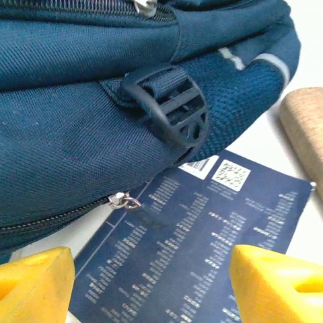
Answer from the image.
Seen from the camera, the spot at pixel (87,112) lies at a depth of 0.094 meters.
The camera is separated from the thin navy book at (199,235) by 0.207 meters.
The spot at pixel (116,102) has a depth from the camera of 0.103 meters.
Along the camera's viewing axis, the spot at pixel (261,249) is 0.087 meters out.
